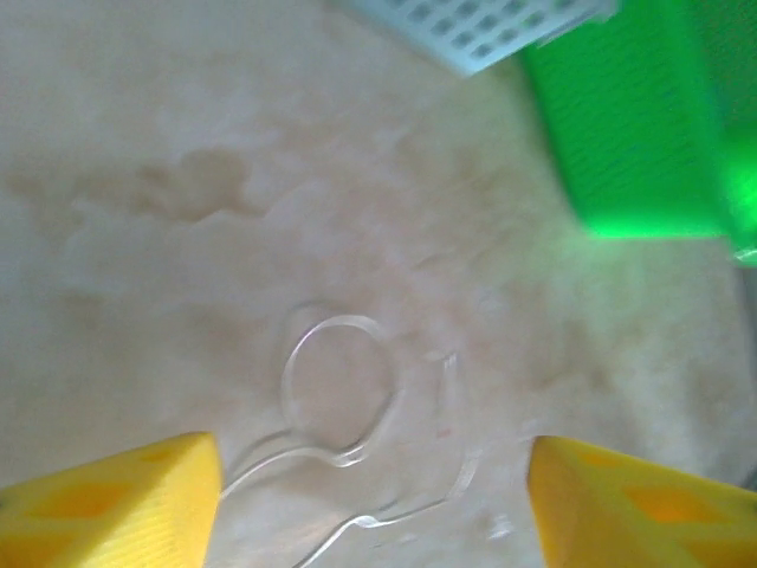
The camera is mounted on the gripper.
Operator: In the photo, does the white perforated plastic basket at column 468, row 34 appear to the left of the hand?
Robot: no
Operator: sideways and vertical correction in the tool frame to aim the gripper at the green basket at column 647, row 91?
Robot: right: 5.6 in; up: 2.3 in
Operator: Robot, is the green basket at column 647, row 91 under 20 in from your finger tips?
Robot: yes
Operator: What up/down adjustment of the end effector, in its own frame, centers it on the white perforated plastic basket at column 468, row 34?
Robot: up: 3.3 in
